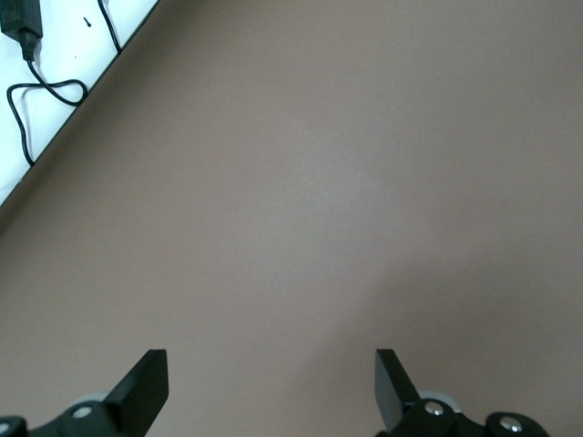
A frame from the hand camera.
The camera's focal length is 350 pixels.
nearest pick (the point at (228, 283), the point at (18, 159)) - The point at (228, 283).
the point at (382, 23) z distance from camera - 45 cm.
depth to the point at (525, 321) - 40 cm.
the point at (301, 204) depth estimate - 46 cm.
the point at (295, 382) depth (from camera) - 45 cm.
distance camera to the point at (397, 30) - 45 cm.
